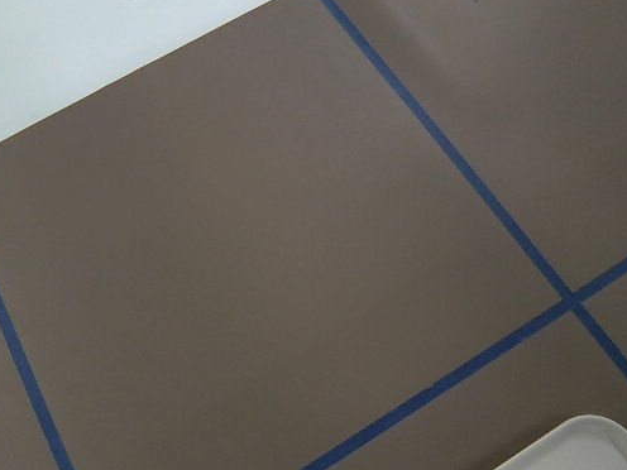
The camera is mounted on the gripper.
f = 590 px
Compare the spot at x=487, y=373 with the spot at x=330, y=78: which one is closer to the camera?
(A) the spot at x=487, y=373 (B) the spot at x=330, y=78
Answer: A
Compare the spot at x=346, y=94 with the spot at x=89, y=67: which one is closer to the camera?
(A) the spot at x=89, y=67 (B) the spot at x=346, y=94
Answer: B
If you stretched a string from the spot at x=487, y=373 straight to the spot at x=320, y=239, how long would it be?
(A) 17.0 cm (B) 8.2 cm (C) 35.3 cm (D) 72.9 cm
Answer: A
